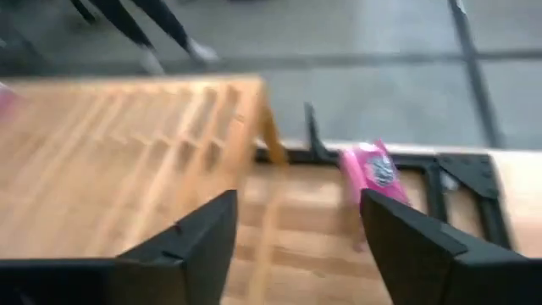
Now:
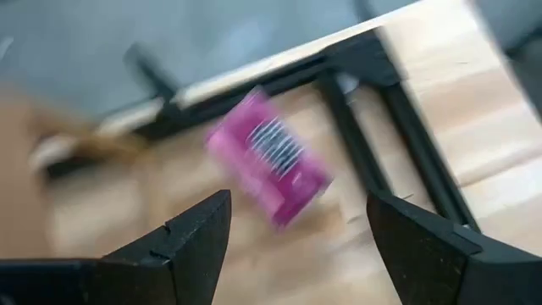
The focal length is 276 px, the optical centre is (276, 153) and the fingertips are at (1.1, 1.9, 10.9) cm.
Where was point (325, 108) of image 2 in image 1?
[421, 195]
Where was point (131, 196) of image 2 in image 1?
[264, 188]
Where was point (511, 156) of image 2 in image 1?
out of view
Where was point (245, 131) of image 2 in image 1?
[366, 160]
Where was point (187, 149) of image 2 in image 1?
[310, 176]
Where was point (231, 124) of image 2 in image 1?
[360, 153]
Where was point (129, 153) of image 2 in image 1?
[277, 160]
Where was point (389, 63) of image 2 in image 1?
[492, 182]
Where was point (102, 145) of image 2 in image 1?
[271, 148]
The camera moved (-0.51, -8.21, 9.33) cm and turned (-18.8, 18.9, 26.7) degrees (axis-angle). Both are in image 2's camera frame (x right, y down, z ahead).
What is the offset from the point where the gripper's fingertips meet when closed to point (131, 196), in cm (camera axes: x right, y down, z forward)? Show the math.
In image 1: (264, 188)
Lens distortion: small
Without the rotation = (264, 188) rotated by (18.8, -18.9, -26.7) degrees = (167, 123)
Parallax in y = 123 - 196 = -73 px
Pixels from centre = 123 - 153 = -30 px
Depth = (focal length × move down - pixels from centre × move ahead) / parallax = (276 × (-8.21) - (-30) × 9.33) / (-73) = (-2265.96 - (-279.9)) / (-73) = -1986.06 / (-73) = 27.2 cm
Right of the camera = (x - centre x) × depth / focal length = (131 - 276) × 27.2 / 276 = -14.3 cm
Down from the camera = (y - centre y) × depth / focal length = (196 - 153) × 27.2 / 276 = 4.2 cm
From the fingertips = (right, down, depth) - fingertips = (-14.3, 4.2, 27.2) - (1.1, 1.9, 10.9) = (-15.4, 2.3, 16.3) cm
Between the fingers? no
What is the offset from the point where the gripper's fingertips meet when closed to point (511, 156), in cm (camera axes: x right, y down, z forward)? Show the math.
In image 1: out of view, so can't triangulate
Estimated depth ≈ 25.3 cm
Right of the camera ≈ 21.8 cm
Down from the camera ≈ 0.3 cm
From the fingertips = (right, down, depth) - fingertips = (21.8, 0.3, 25.3) - (1.1, 1.9, 10.9) = (20.7, -1.6, 14.4) cm
Between the fingers? no
